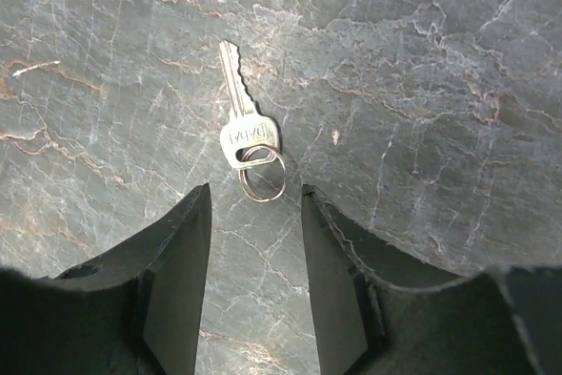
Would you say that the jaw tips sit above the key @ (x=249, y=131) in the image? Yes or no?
no
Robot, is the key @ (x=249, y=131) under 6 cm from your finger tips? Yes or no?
yes
